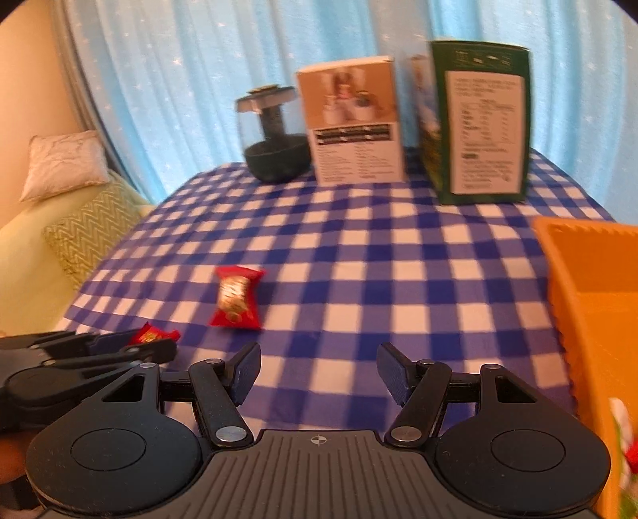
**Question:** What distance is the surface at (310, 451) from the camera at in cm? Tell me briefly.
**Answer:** The surface at (310, 451) sits 5.2 centimeters from the camera.

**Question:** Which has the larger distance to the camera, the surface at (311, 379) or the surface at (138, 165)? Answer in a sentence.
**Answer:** Between the surface at (311, 379) and the surface at (138, 165), the more distant from the lens is the surface at (138, 165).

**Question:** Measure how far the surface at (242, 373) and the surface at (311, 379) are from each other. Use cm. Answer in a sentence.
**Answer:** The straight-line distance between the surface at (242, 373) and the surface at (311, 379) is 12.0 centimeters.

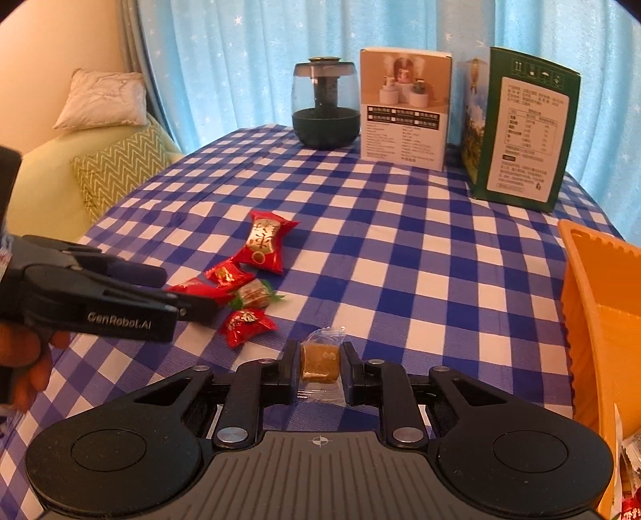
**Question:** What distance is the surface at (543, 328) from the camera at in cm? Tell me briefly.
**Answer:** The surface at (543, 328) sits 19.7 centimeters from the camera.

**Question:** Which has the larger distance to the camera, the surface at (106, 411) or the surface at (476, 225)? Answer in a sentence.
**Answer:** Between the surface at (106, 411) and the surface at (476, 225), the more distant from the lens is the surface at (476, 225).

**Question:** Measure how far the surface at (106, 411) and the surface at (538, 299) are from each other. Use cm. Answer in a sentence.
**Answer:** The straight-line distance between the surface at (106, 411) and the surface at (538, 299) is 30.1 centimeters.

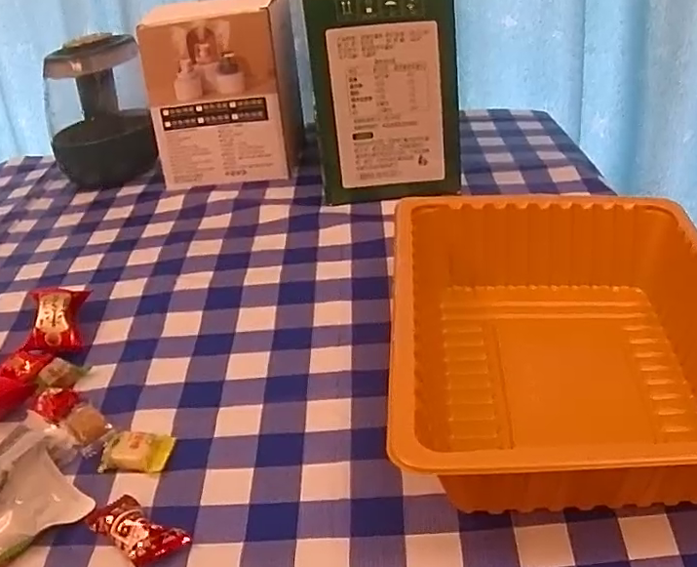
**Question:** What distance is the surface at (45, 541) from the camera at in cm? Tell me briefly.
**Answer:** The surface at (45, 541) sits 36.7 centimeters from the camera.

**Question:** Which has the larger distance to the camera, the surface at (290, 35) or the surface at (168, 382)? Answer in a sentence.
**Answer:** Between the surface at (290, 35) and the surface at (168, 382), the more distant from the lens is the surface at (290, 35).

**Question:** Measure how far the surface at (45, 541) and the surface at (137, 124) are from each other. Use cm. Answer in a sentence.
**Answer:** The straight-line distance between the surface at (45, 541) and the surface at (137, 124) is 53.4 centimeters.

